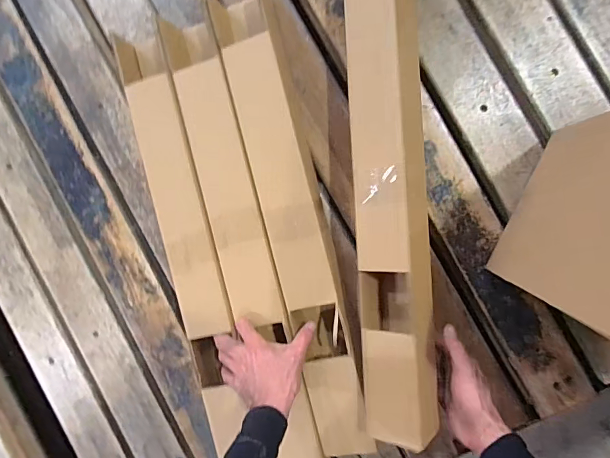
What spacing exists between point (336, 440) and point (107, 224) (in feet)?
1.587

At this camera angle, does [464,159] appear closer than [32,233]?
Yes

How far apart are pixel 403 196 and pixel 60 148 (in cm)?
55.6

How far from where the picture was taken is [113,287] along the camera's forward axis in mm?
669

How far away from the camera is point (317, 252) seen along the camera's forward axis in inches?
21.89

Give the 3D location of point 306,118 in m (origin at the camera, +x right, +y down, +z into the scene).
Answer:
(0.002, -0.166, 0.603)

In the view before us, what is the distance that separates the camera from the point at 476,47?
1.884 ft

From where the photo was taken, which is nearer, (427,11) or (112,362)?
(427,11)

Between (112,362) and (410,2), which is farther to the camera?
(112,362)

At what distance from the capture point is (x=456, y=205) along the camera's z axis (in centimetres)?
59.0

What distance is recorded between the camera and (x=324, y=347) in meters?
0.613

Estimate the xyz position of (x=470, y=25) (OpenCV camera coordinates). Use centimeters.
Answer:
(23.3, -28.7, 57.1)

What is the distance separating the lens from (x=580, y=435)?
113.1 centimetres

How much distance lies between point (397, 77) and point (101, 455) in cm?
76.8

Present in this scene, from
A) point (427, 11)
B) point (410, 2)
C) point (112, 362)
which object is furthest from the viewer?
point (112, 362)

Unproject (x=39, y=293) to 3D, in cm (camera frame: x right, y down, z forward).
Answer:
(-45.5, 11.1, 68.9)

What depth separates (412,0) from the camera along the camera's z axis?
52.3cm

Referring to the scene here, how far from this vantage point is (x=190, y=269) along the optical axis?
0.572 meters

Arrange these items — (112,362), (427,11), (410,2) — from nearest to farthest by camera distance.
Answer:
1. (410,2)
2. (427,11)
3. (112,362)

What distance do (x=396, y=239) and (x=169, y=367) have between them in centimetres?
43.4

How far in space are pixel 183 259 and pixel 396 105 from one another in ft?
1.143

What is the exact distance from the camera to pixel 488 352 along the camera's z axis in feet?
2.002

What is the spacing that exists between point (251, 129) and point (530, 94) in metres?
0.391
